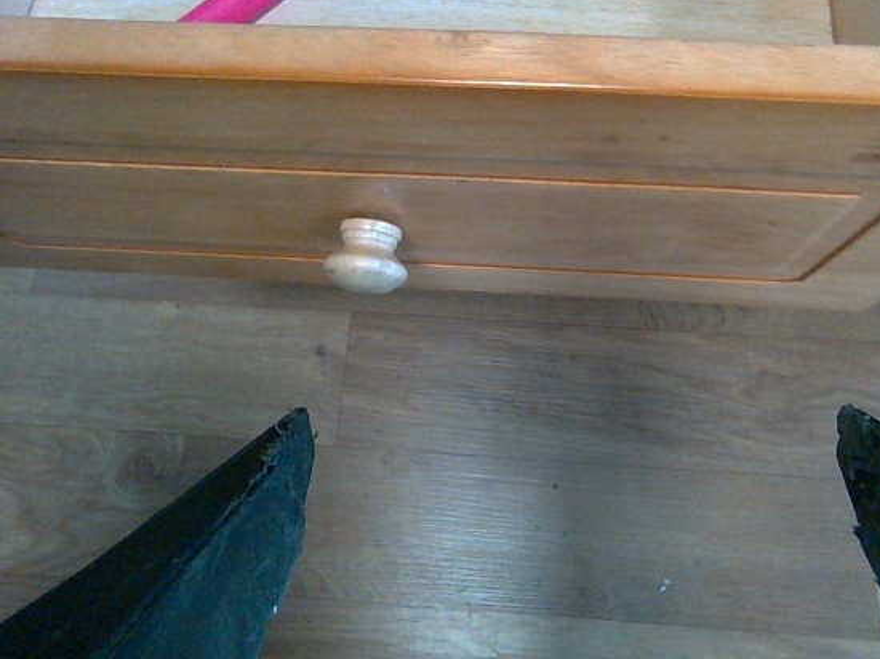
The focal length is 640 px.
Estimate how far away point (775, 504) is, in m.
0.480
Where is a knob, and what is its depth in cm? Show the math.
Pixel: (367, 253)
Endpoints: (365, 218), (365, 293)
Span in pixels = 293 - 218 = 75 px
Real span ≈ 2.2 cm
Distance = focal length · real span / span in pixels = 640 · 2.2 / 75 = 18.8 cm
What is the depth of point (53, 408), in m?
0.519
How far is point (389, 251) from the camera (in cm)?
19.3
